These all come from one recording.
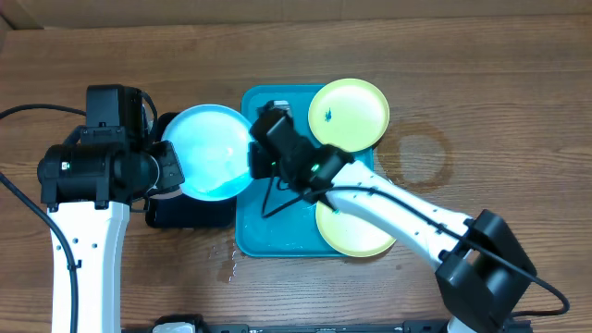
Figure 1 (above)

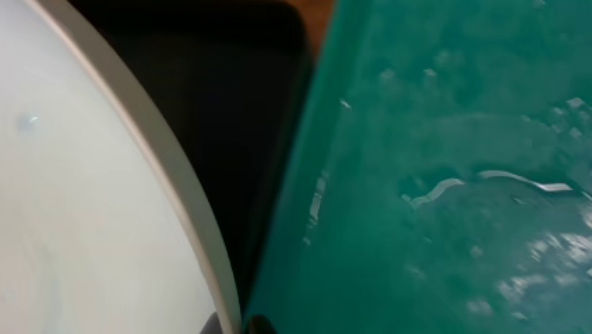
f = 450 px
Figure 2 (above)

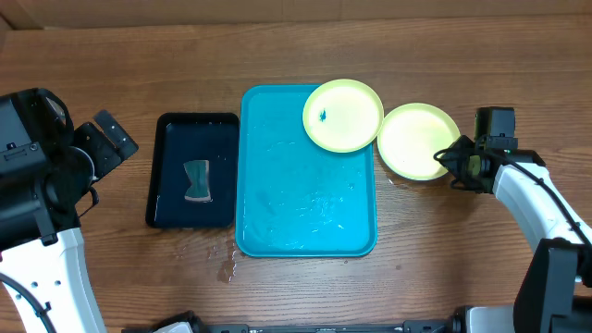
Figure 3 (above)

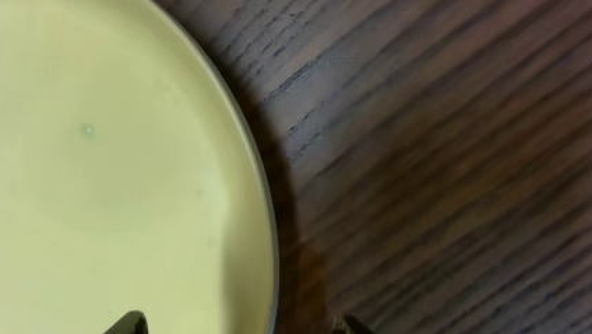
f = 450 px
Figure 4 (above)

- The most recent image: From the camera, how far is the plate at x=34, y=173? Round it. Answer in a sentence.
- Its depth is about 0.14 m.
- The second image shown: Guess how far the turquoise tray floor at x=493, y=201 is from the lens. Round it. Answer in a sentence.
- I'd say 0.22 m.
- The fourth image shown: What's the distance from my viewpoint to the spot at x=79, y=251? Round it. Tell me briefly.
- 0.14 m, roughly.
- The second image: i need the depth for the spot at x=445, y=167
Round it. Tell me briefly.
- 0.23 m, roughly.
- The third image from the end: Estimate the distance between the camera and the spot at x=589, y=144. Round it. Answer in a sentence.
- The camera is 0.21 m from the spot at x=589, y=144.
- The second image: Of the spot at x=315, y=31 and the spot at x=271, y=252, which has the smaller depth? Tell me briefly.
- The spot at x=271, y=252.
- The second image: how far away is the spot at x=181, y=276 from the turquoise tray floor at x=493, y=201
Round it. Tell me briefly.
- Close to 0.17 m.
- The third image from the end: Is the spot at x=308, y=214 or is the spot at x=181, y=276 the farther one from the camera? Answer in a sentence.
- I think the spot at x=308, y=214.
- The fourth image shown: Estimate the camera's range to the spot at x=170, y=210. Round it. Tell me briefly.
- Maybe 0.13 m.
